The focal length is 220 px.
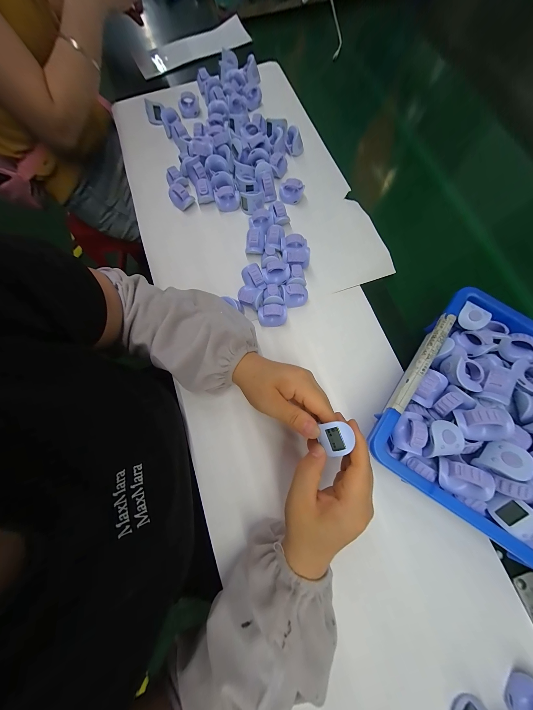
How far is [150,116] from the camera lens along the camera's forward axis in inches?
17.23

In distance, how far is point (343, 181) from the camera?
14.91 inches

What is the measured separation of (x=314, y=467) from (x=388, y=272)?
0.310m

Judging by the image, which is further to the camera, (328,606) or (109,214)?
(109,214)

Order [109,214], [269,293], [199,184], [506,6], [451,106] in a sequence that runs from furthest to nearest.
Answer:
[451,106], [506,6], [109,214], [199,184], [269,293]

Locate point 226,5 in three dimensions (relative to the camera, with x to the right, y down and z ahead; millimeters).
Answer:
(-88, -776, 496)

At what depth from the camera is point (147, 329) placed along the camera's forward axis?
0.870ft

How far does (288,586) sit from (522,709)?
270 millimetres

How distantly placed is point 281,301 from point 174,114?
0.425m

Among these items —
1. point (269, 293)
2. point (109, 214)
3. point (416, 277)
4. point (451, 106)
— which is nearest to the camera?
point (269, 293)

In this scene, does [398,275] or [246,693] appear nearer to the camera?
[246,693]

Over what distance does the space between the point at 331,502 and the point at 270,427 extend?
127 mm

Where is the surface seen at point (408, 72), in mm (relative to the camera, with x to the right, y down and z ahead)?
(614, -1227, 970)

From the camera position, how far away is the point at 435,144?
51.65 inches

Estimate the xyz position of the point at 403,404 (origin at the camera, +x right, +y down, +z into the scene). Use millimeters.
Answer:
(144, 53, 236)

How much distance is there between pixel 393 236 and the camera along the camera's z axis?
6.176 feet

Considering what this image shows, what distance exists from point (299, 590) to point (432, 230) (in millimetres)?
2398

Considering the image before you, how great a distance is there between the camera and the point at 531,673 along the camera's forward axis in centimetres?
22.5

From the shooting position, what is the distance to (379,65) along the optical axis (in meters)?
0.769

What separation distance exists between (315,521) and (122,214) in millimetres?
791

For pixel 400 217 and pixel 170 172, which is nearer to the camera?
pixel 170 172

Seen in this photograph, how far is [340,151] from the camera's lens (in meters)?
1.154

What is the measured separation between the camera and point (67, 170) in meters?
0.500
